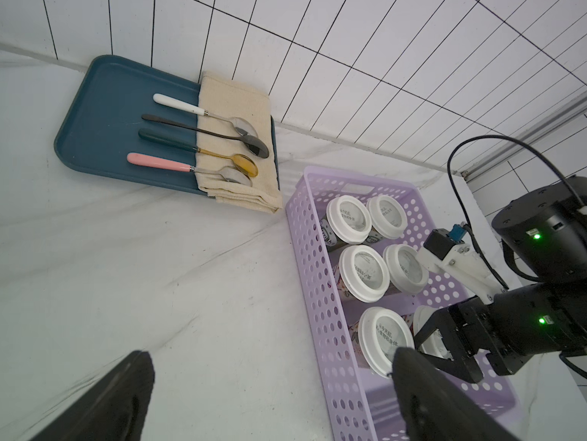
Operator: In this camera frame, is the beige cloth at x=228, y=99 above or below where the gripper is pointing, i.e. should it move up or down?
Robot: Up, in the camera frame.
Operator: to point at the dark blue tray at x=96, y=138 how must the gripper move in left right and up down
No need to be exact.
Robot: Move the gripper 9 in left and 1 in up.
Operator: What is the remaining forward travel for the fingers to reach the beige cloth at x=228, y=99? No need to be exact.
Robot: Something like 17 in.
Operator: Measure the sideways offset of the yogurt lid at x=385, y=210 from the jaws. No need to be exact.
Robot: About 8 in right, I think.
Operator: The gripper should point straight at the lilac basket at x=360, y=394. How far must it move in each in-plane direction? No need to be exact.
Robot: Needs 4 in right and 7 in down to point at the lilac basket at x=360, y=394.
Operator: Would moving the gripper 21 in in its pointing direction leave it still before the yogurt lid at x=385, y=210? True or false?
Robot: False.
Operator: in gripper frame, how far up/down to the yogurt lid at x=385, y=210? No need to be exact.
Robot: In the tool frame, the vertical correction needed to align with the yogurt lid at x=385, y=210 is 4 in down.
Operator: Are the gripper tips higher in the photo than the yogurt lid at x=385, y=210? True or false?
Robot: False.
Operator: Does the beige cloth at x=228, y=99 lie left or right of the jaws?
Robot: Going by the photo, left.
